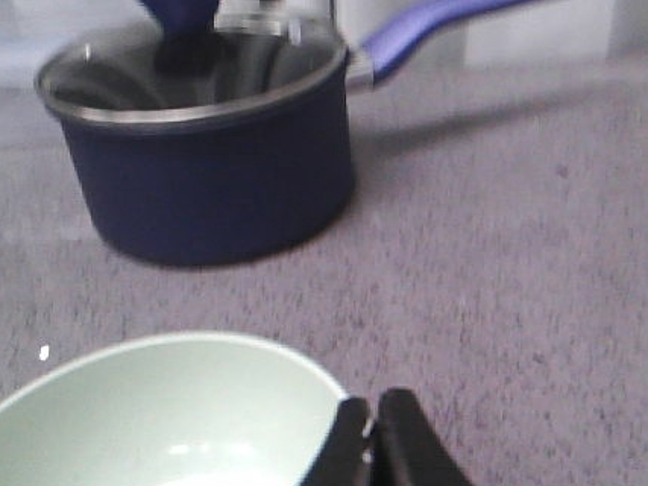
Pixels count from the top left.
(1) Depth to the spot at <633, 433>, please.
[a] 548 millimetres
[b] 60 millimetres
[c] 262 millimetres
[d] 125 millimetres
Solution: c
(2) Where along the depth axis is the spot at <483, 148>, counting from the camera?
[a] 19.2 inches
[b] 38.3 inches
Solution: a
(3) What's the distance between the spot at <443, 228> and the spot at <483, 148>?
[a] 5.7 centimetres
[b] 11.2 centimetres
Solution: b
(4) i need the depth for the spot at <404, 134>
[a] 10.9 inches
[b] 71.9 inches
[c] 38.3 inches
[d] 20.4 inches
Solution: d
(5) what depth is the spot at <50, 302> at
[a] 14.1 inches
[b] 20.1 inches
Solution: a
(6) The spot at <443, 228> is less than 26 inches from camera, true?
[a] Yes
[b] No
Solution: a
